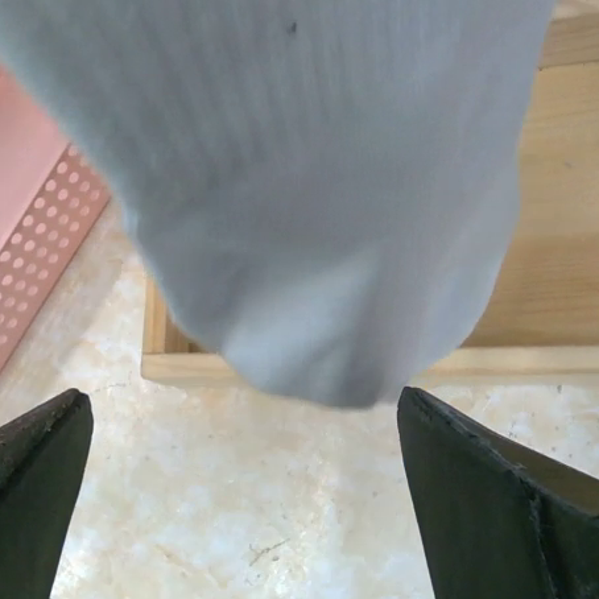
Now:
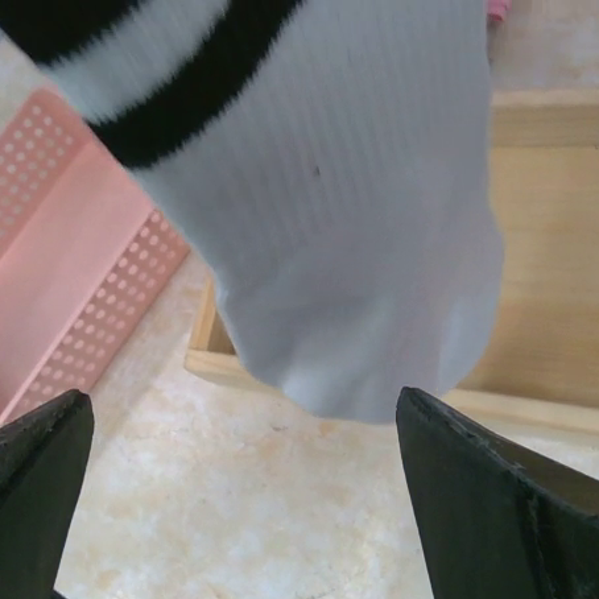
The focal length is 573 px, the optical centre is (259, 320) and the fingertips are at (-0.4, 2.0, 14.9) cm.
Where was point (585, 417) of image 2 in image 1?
[567, 357]
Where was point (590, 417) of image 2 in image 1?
[572, 356]
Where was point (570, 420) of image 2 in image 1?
[553, 362]
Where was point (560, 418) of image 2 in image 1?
[542, 362]
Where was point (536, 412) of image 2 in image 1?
[518, 360]
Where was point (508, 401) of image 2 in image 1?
[485, 353]
